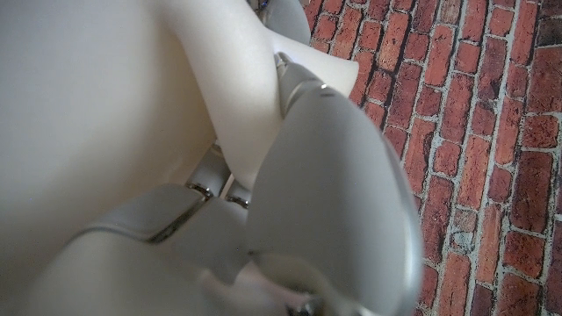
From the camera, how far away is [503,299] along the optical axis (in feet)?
1.469

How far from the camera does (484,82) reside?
1.760ft

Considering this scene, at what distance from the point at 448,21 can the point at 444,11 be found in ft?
0.106

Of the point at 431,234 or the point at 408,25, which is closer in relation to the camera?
the point at 431,234

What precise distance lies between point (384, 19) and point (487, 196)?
1.764 ft

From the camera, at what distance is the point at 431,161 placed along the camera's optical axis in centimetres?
51.1

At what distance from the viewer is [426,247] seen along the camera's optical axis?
476mm

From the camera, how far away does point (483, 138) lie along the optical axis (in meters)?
0.511

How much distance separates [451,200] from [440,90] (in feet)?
0.915

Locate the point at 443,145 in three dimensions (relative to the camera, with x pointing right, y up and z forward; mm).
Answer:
(419, 48, 516)

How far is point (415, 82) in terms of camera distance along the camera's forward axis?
55.3cm

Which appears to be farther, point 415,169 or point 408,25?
point 408,25

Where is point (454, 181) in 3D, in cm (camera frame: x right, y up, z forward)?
(43.3, -3.8, 49.7)

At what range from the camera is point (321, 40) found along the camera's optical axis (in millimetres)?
612

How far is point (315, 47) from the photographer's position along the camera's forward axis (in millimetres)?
611

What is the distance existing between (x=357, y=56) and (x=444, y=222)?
0.479 metres

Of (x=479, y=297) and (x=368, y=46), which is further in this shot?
(x=368, y=46)

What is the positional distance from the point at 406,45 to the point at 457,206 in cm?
44.0

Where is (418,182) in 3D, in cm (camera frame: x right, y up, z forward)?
(34.6, -4.1, 50.4)

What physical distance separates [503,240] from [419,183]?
0.730ft

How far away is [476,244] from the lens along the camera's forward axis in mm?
471
